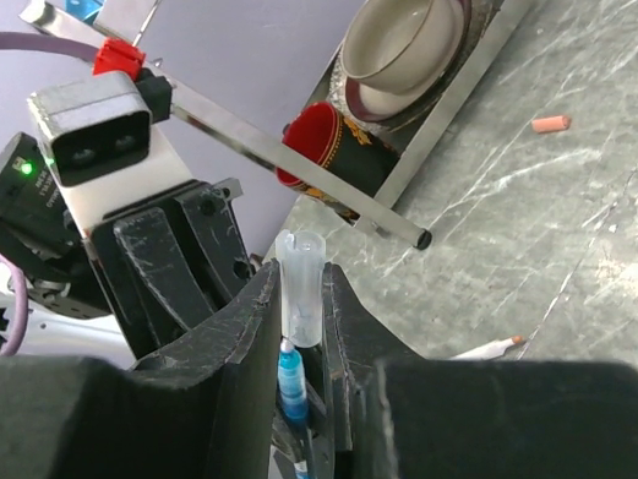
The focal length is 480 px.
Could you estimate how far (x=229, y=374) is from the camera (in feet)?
0.225

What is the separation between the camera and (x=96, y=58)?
0.208 meters

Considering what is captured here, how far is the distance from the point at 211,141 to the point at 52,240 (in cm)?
52.8

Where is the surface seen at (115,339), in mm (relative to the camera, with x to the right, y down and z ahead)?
(-212, 104, 505)

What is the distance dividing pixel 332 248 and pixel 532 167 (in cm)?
29.7

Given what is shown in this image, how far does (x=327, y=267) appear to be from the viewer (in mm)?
140

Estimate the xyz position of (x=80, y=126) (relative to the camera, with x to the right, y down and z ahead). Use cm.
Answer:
(-9.2, -4.3, 18.2)

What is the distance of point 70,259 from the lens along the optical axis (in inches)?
11.81

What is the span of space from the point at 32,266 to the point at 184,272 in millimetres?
135

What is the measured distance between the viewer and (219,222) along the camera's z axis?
0.224m

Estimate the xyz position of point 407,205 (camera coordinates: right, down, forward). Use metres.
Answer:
(0.104, -0.041, 0.567)

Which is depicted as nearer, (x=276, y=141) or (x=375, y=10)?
(x=276, y=141)

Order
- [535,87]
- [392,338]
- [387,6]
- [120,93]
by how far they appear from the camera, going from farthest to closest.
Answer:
[387,6], [535,87], [120,93], [392,338]

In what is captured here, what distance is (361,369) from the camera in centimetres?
7.3

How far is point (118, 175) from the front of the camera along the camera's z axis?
22.3 cm

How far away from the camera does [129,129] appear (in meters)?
0.200

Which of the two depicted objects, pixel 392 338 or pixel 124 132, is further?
pixel 124 132

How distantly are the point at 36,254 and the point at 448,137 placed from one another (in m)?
0.436

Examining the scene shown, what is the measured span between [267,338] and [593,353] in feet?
1.029

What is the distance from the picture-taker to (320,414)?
202mm

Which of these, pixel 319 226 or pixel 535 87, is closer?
pixel 535 87

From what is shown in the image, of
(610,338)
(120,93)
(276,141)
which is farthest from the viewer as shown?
(276,141)
